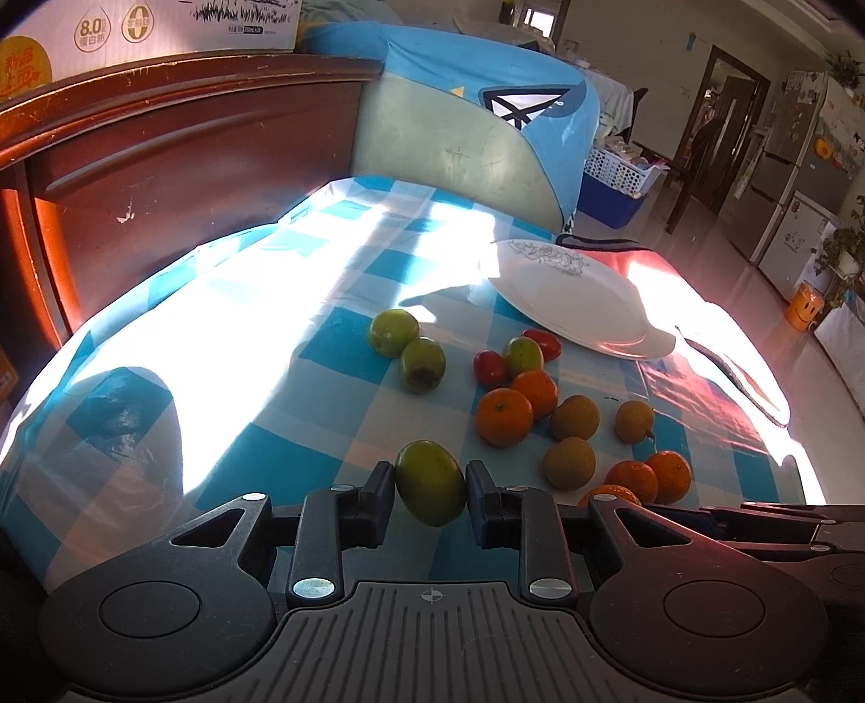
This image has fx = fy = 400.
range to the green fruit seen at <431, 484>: 13.8 cm
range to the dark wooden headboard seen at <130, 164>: 17.6 cm
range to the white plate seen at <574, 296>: 37.6 cm
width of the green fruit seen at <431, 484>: 2.3 cm
